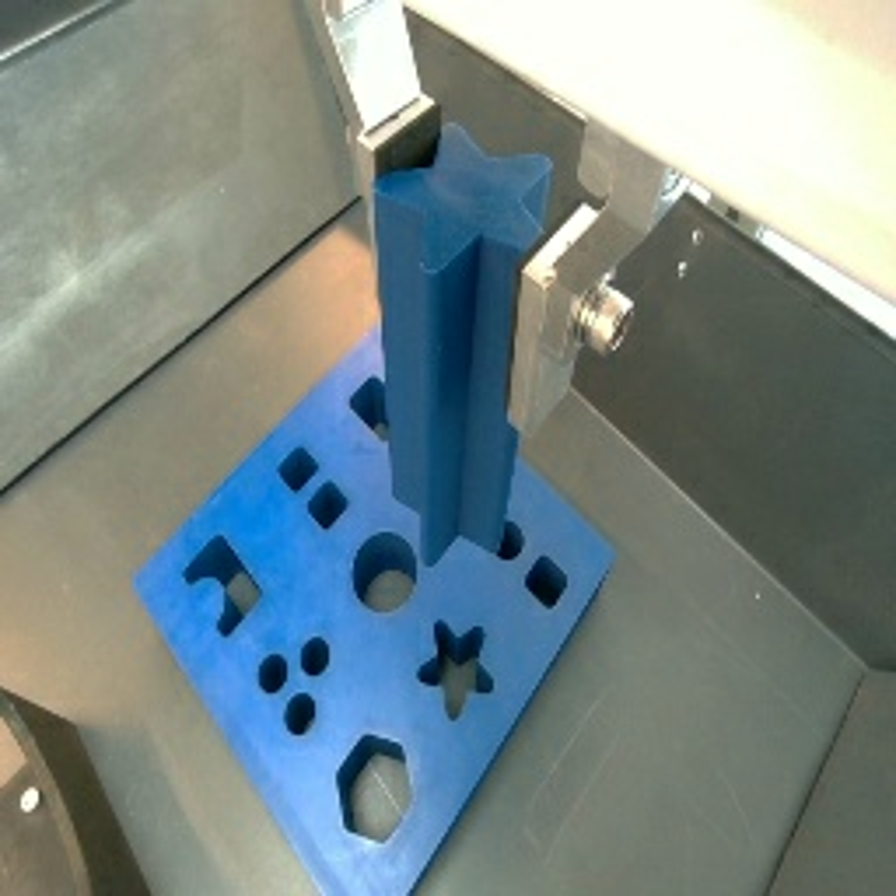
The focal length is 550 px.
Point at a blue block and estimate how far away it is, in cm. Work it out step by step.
Pixel: (267, 600)
Edges: (221, 485), (498, 747)
Apparent size = sqrt((498 - 221)^2 + (747 - 485)^2) = 381 px
True size: about 22.9 cm
Distance from the camera = focal length * true size / apparent size = 550 * 22.9 / 381 = 33.1 cm
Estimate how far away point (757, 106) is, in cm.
6.9
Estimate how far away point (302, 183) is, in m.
0.543
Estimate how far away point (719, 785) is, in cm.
34.7
